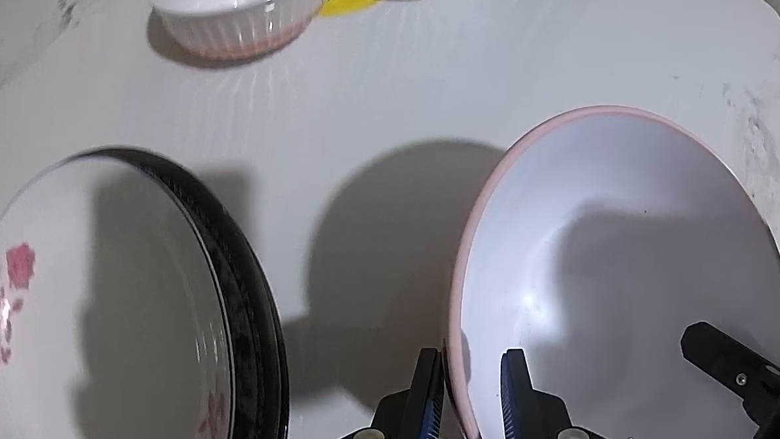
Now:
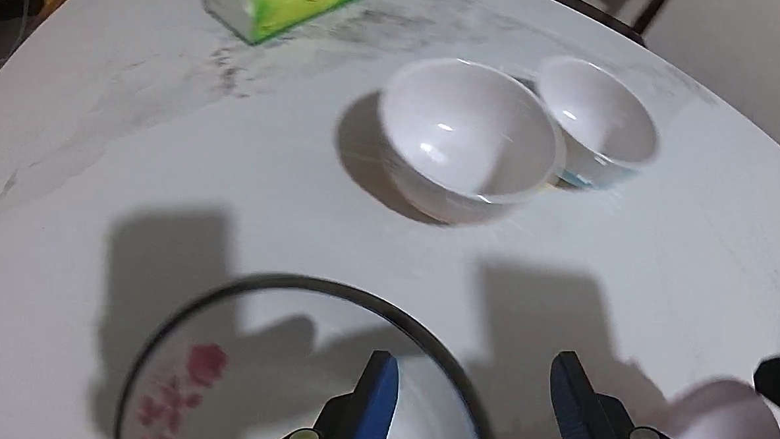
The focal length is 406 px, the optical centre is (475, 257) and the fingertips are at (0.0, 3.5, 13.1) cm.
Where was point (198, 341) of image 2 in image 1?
[11, 244]
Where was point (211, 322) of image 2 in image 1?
[16, 222]
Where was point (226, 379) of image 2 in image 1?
[37, 275]
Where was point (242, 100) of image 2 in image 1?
[77, 27]
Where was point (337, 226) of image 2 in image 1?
[138, 101]
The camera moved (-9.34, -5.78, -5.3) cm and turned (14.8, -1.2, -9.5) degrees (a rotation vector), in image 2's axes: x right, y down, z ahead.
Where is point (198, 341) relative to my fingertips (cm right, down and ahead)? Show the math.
Same point in image 1: (11, 244)
Lens distortion: too large to triangulate
Depth by eye ≈ 15.5 cm
Right of the camera ≈ -13.0 cm
Down from the camera ≈ 3.9 cm
Offset = (right, down, depth) − fingertips = (-13.0, 3.9, 15.5) − (0.0, 3.5, 13.1) = (-13.0, 0.4, 2.4) cm
Between the fingers? no
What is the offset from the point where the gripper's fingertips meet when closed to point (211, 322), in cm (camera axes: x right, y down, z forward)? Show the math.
Same point in image 1: (16, 222)
Lens distortion: too large to triangulate
Depth by eye ≈ 15.8 cm
Right of the camera ≈ -12.3 cm
Down from the camera ≈ 3.0 cm
Offset = (right, down, depth) − fingertips = (-12.3, 3.0, 15.8) − (0.0, 3.5, 13.1) = (-12.3, -0.5, 2.7) cm
Between the fingers? no
